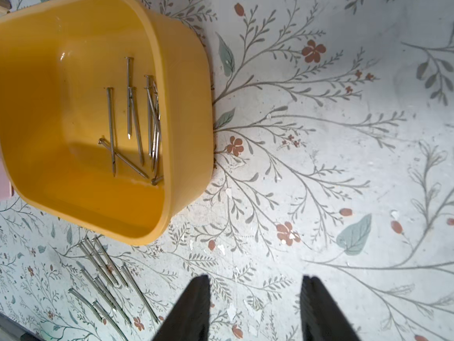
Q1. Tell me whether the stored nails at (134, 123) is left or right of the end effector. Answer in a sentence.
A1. Pretty sure it's left.

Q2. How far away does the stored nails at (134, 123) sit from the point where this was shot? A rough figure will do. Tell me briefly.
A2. Around 0.27 m.

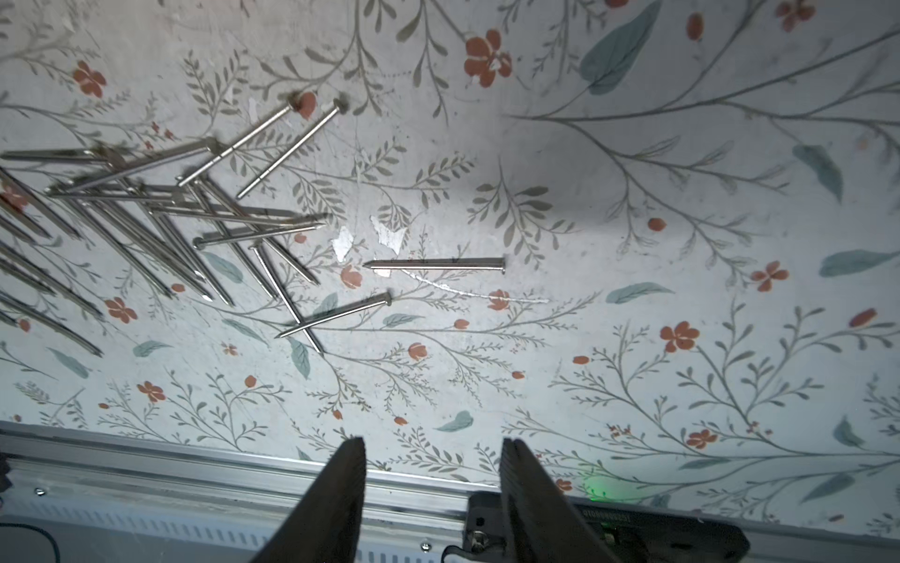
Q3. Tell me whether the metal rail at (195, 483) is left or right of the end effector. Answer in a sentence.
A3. Pretty sure it's left.

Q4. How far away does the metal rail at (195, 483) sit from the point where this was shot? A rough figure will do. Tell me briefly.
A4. Around 0.27 m.

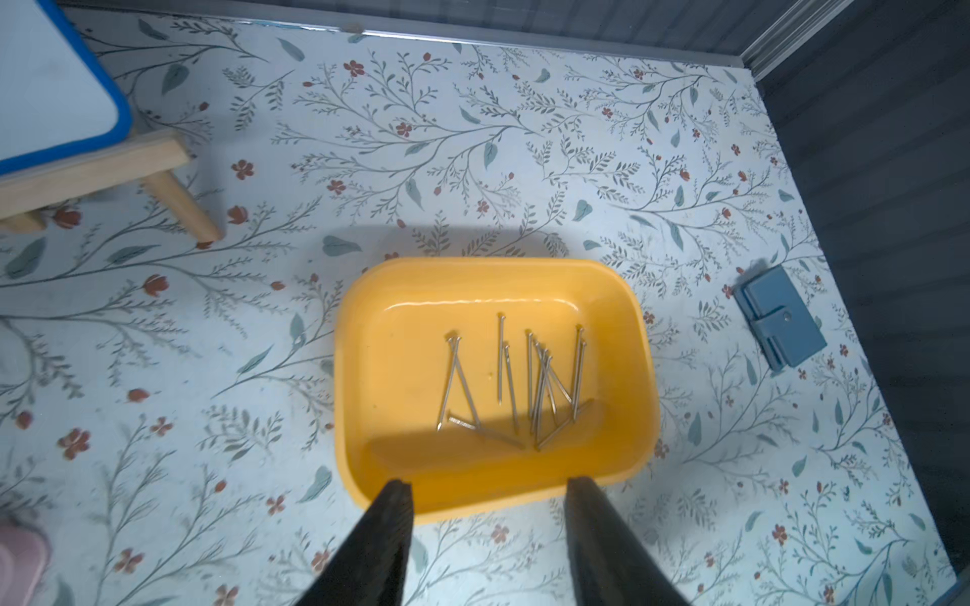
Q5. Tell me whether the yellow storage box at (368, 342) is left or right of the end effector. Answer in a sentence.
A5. Pretty sure it's left.

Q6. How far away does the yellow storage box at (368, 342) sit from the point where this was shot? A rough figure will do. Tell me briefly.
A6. Around 0.28 m.

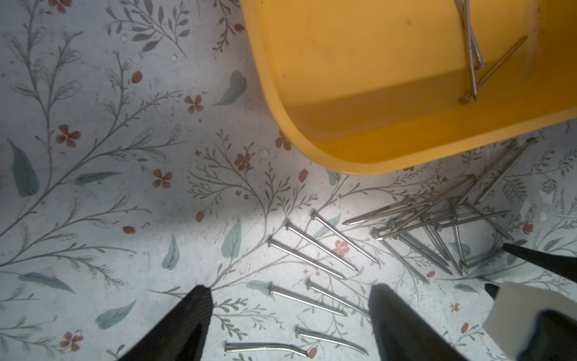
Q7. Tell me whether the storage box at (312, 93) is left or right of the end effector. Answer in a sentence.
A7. Pretty sure it's right.

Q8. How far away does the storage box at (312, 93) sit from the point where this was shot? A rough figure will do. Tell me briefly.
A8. Around 0.15 m.

